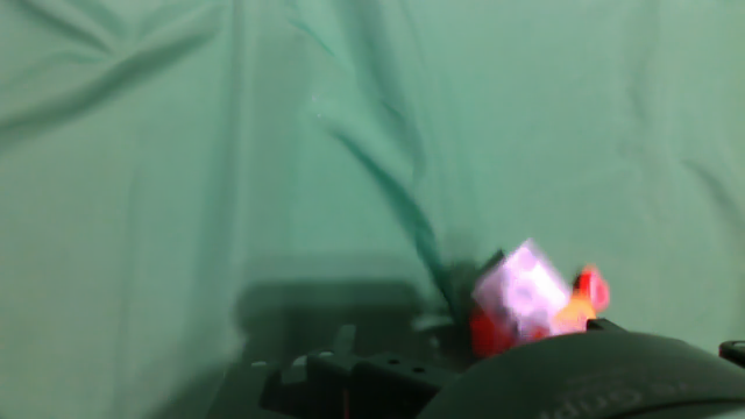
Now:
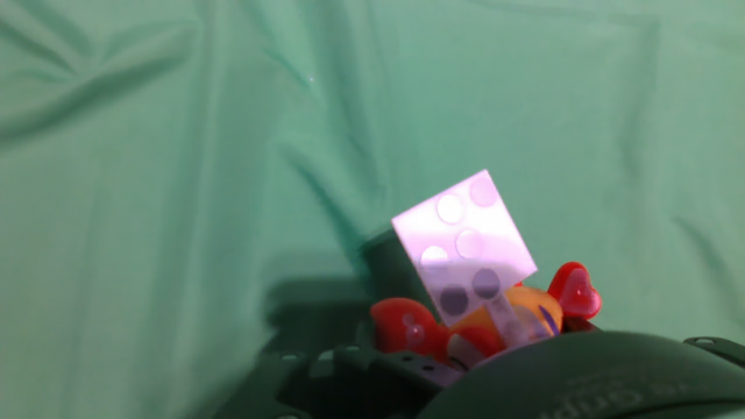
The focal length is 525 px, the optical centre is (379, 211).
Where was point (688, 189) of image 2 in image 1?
[696, 134]
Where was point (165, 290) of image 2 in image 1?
[213, 261]
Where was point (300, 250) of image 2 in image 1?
[339, 215]
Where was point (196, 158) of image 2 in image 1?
[233, 131]
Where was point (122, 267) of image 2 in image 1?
[170, 241]
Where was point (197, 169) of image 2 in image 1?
[235, 142]
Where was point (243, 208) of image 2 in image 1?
[282, 178]
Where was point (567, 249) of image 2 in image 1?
[588, 198]
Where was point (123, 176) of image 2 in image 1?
[165, 153]
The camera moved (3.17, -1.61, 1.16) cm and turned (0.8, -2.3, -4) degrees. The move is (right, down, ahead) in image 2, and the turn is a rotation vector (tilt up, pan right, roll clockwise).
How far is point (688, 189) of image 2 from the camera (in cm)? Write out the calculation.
Match in image 1: (696, 134)
Lens distortion: small
With the camera's turn undone = (696, 134) rotated by (-0.8, 2.3, 4) degrees = (729, 163)
Shift in x = 729 - 688 = 41 px
Pixels from centre = 729 - 379 = 350 px
Depth = (focal length · move right - pixels from centre · move ahead) / shift = (525 · 3.17 - 350 · 1.16) / 41 = (1664.25 - 406) / 41 = 1258.25 / 41 = 30.7 cm
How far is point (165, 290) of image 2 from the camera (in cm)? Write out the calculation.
Match in image 1: (213, 261)
Lens distortion: small
With the camera's turn undone = (213, 261) rotated by (-0.8, 2.3, 4) degrees = (232, 257)
Shift in x = 232 - 165 = 67 px
Pixels from centre = 232 - 379 = -147 px
Depth = (focal length · move right - pixels from centre · move ahead) / shift = (525 · 3.17 - (-147) · 1.16) / 67 = (1664.25 - (-170.52)) / 67 = 1834.77 / 67 = 27.4 cm
